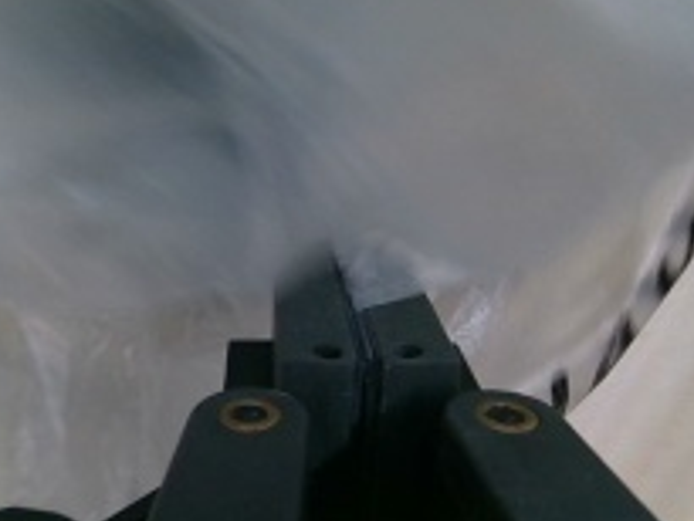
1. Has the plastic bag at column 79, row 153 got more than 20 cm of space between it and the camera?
no
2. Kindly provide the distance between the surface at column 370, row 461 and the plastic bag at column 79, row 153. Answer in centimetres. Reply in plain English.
Around 8.3 cm, point to point.
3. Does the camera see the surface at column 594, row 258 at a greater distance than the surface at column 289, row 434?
yes
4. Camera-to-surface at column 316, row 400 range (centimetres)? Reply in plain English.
I'd estimate 8.3 cm.
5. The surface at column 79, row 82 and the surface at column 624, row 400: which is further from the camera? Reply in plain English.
The surface at column 624, row 400 is farther.
